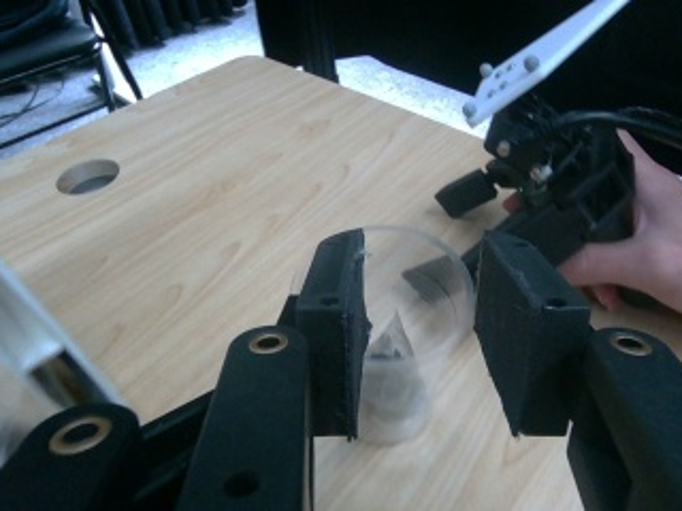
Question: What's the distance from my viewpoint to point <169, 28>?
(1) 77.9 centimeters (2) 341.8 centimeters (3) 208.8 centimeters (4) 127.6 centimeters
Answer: (3) 208.8 centimeters

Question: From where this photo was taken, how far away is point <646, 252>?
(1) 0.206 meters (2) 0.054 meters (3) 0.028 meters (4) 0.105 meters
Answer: (1) 0.206 meters

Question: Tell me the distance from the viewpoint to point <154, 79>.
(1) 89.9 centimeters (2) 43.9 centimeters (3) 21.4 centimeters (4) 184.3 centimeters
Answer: (4) 184.3 centimeters

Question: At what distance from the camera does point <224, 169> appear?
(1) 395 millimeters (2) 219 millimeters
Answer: (1) 395 millimeters

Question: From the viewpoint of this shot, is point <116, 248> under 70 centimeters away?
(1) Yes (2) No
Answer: (1) Yes

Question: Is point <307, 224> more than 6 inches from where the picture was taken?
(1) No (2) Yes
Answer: (2) Yes

